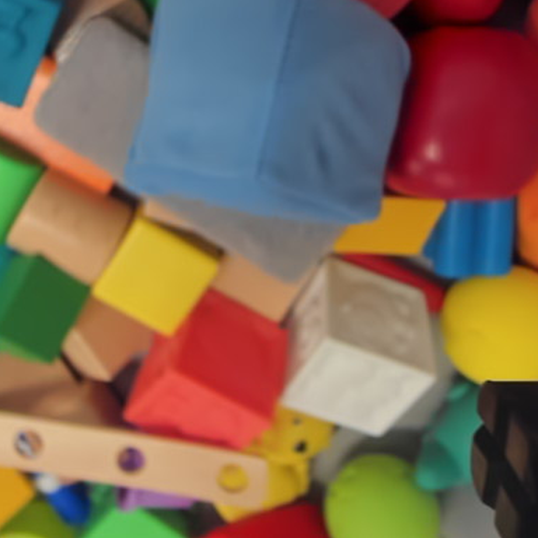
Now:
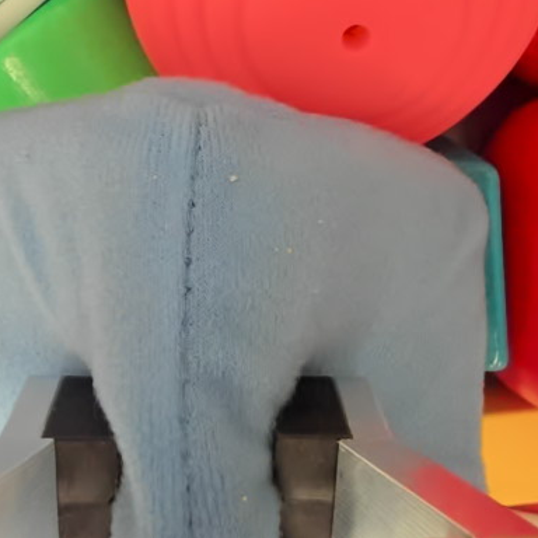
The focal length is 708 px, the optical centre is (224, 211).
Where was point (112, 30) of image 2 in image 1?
out of view
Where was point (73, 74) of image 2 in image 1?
out of view
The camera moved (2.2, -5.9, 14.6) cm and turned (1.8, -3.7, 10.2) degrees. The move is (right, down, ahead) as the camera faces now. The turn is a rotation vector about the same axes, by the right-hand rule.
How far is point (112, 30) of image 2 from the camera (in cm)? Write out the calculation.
In image 1: out of view, so can't triangulate
Depth ≈ 14.9 cm
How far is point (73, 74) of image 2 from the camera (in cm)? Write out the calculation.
In image 1: out of view, so can't triangulate
Depth ≈ 14.6 cm
